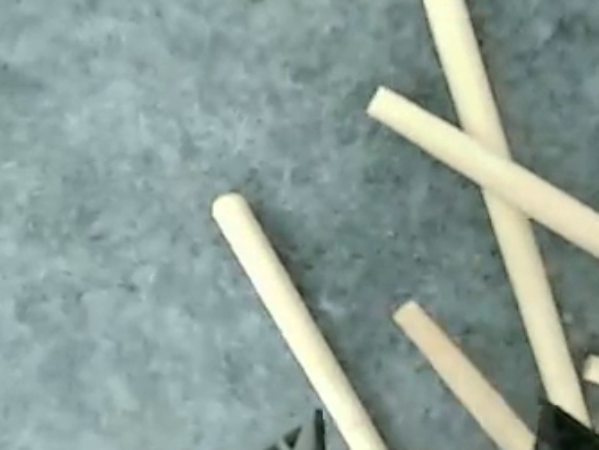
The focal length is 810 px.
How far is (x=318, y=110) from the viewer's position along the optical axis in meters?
0.12

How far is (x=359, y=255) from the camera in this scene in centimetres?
13.0

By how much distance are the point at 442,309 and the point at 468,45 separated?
4.2 cm

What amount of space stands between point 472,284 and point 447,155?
2.2 cm

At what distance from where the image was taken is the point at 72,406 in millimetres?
141

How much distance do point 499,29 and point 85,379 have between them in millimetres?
87

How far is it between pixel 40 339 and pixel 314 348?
1.77 inches

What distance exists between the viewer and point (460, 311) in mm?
131

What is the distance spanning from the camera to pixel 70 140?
5.07 inches

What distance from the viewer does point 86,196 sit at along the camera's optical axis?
0.429 ft

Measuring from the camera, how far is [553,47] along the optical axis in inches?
4.72

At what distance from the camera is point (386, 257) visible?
0.426ft

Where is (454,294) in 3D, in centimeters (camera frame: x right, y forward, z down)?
(2.5, 13.1, 1.1)

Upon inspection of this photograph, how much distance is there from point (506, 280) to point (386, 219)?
2.2cm

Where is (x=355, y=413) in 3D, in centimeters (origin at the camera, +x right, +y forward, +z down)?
(0.9, 13.6, 3.2)

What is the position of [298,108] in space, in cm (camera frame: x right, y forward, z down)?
(0.0, 12.5, -1.7)

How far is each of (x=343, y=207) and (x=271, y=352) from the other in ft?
0.09

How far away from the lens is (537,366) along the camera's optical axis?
0.13 metres
